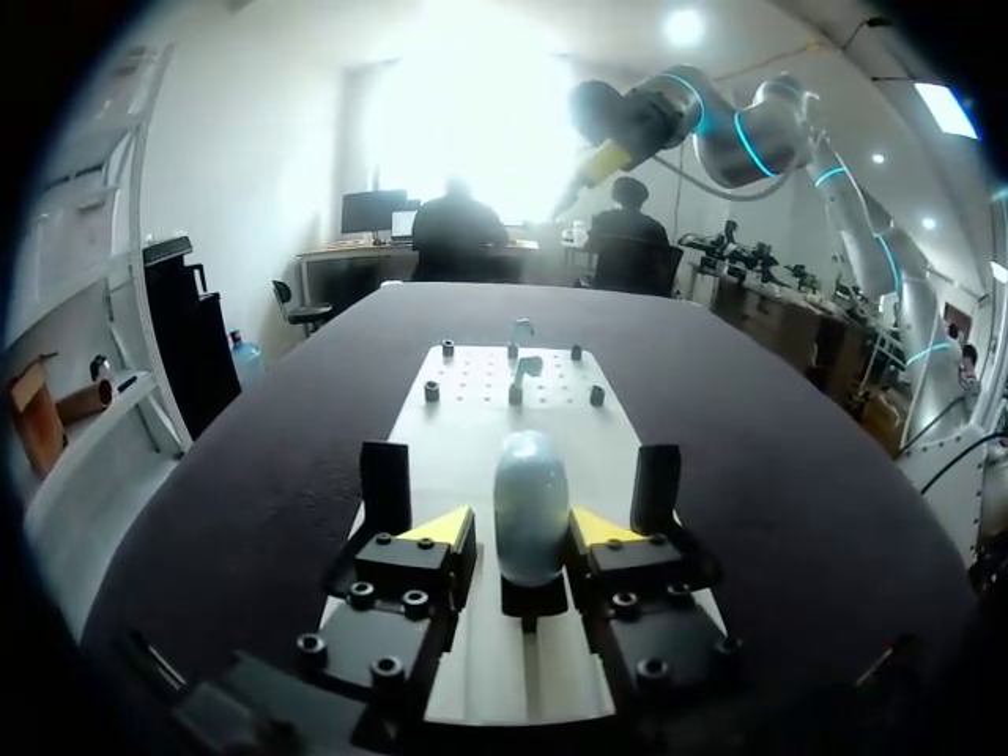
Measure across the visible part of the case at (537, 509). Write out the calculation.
Physical span: about 2.3 cm
Endpoints: (493, 509), (569, 509)
Span in pixels = 569 - 493 = 76 px
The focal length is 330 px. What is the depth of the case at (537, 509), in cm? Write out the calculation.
Depth = focal length * physical span / span in pixels = 330 * 2.3 / 76 = 10.0 cm
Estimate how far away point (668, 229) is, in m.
2.569
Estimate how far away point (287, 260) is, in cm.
181.0
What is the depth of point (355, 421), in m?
0.215
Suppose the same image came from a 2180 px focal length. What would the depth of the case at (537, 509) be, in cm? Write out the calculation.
Depth = focal length * physical span / span in pixels = 2180 * 2.3 / 76 = 66.0 cm
